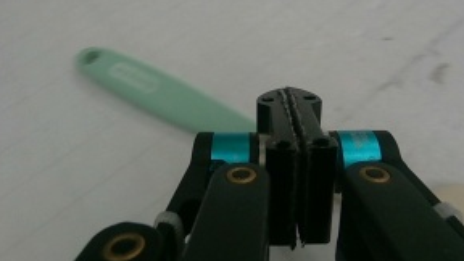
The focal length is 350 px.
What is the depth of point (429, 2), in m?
0.154
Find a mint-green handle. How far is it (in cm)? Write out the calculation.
Location: (160, 94)
Edge pixels: (155, 114), (173, 78)
Apparent span = √((173 - 155)² + (114 - 78)²) = 40 px
Actual span ≈ 1.7 cm
Depth = focal length × actual span / apparent span = 350 × 1.7 / 40 = 14.9 cm
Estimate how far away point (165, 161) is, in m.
0.125
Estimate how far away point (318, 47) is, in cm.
14.6
